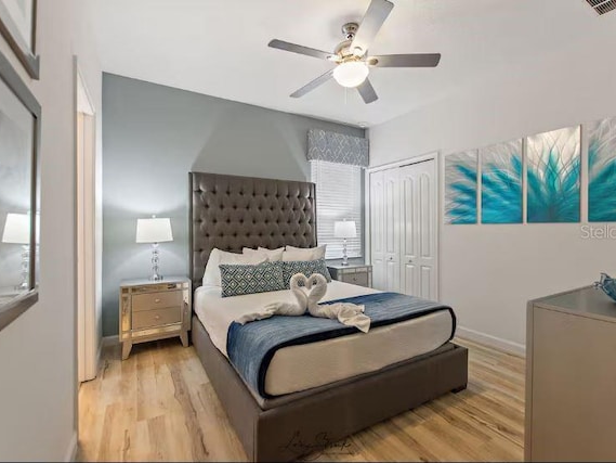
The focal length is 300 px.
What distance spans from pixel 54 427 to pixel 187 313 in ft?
5.86

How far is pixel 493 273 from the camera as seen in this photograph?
2.42m

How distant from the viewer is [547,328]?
0.92m

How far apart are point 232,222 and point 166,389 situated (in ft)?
5.91

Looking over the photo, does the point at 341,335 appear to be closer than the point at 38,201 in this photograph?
No

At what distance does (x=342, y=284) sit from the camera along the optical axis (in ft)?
10.4

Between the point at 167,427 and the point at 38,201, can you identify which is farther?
the point at 167,427

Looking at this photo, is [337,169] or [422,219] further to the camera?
[337,169]

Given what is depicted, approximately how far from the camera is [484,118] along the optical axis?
2.14m

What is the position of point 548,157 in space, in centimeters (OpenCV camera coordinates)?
(89, -27, 111)

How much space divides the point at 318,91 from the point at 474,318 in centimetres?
289

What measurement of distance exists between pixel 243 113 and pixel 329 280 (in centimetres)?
225

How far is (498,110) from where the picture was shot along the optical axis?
1.78m

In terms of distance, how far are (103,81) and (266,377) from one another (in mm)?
3175

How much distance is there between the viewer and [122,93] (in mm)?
3082

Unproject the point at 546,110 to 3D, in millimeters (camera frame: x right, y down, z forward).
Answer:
(932, -474, 1174)

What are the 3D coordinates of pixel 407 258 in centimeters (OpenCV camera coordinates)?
(132, 36, 400)

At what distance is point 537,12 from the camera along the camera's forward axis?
2.04 m

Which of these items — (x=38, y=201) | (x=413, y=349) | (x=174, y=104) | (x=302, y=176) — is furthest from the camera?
(x=302, y=176)

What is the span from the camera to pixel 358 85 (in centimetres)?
233

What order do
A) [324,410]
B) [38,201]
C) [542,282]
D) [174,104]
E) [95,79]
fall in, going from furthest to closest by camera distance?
1. [174,104]
2. [95,79]
3. [324,410]
4. [542,282]
5. [38,201]

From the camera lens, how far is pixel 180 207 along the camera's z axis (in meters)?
3.35

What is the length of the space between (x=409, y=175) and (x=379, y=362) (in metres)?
2.75
